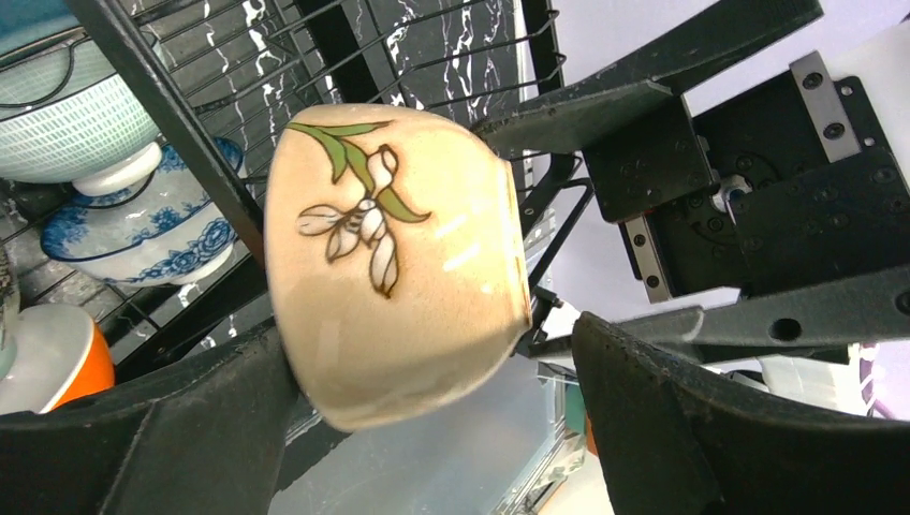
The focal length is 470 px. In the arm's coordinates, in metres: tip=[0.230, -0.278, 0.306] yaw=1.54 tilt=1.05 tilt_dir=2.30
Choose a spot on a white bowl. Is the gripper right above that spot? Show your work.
White bowl: at (71, 136)
Spot straight below the gripper: (194, 248)
Gap right in the picture ~ -0.044 m
Gap up in the picture ~ 0.058 m
Picture right, in the arm's axes = (cos(yaw), sin(yaw)) = (cos(1.54), sin(1.54)) = (0.031, 1.000)
Picture up, in the arm's axes = (-sin(yaw), cos(yaw)) = (-1.000, 0.031)
Move = gap right * picture right + gap up * picture up = -0.044 * (0.031, 1.000) + 0.058 * (-1.000, 0.031) = (-0.059, -0.042) m
New position = tip + move = (0.230, -0.278) + (-0.059, -0.042) = (0.171, -0.320) m
Distance to move = sqrt((-0.059)**2 + (-0.042)**2) = 0.072 m
Lined up (within 0.02 m)? 0.072 >= 0.02, so no
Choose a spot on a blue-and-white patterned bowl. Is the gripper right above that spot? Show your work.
Blue-and-white patterned bowl: at (146, 235)
Spot straight below the gripper: (194, 248)
Gap right in the picture ~ -0.019 m
Gap up in the picture ~ 0.008 m
Picture right, in the arm's axes = (cos(yaw), sin(yaw)) = (cos(1.54), sin(1.54)) = (0.031, 1.000)
Picture up, in the arm's axes = (-sin(yaw), cos(yaw)) = (-1.000, 0.031)
Move = gap right * picture right + gap up * picture up = -0.019 * (0.031, 1.000) + 0.008 * (-1.000, 0.031) = (-0.009, -0.019) m
New position = tip + move = (0.230, -0.278) + (-0.009, -0.019) = (0.221, -0.297) m
Distance to move = sqrt((-0.009)**2 + (-0.019)**2) = 0.021 m
Lined up (within 0.02 m)? 0.021 >= 0.02, so no
